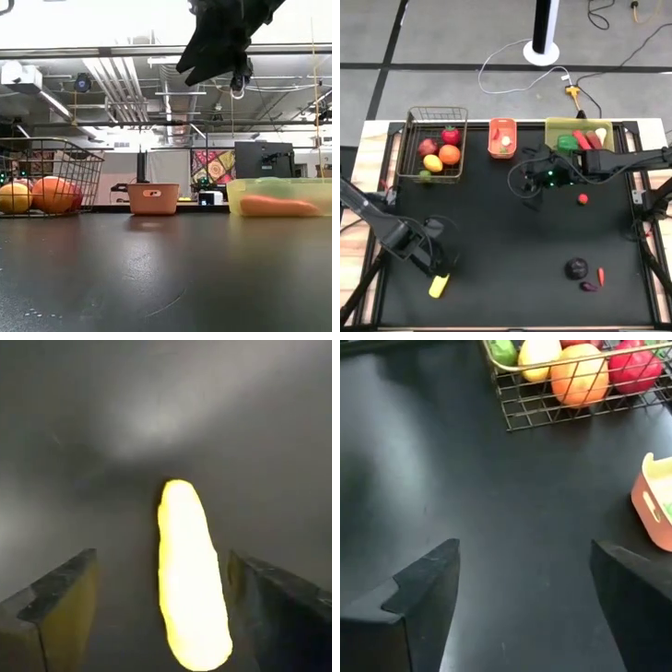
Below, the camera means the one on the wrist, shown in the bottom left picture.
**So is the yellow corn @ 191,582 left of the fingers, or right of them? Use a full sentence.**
To center on the yellow corn @ 191,582, the arm must translate right.

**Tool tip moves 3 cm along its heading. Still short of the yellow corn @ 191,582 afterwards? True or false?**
True

